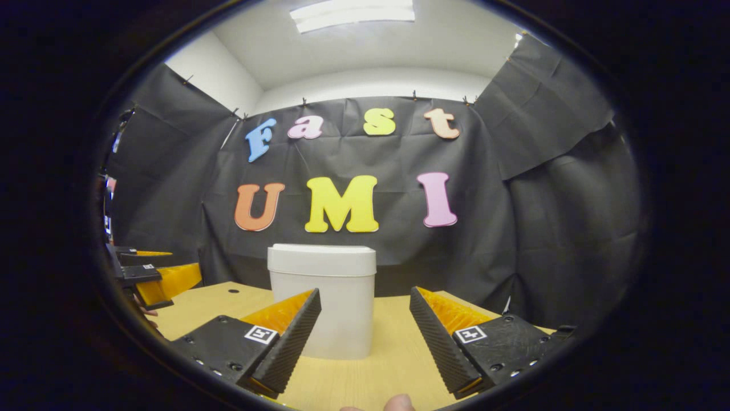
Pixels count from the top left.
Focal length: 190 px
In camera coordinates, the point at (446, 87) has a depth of 125.4 cm.
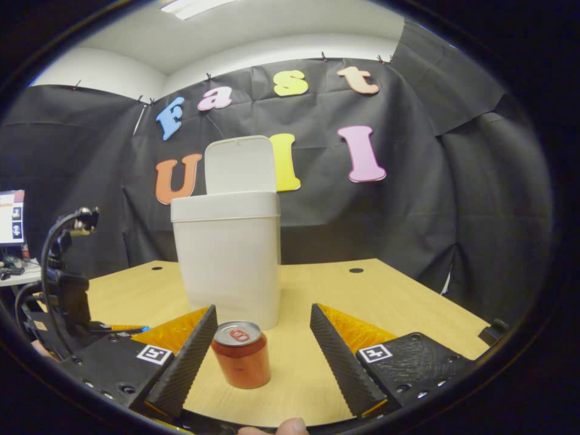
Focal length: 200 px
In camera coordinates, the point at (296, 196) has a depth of 80.1 cm.
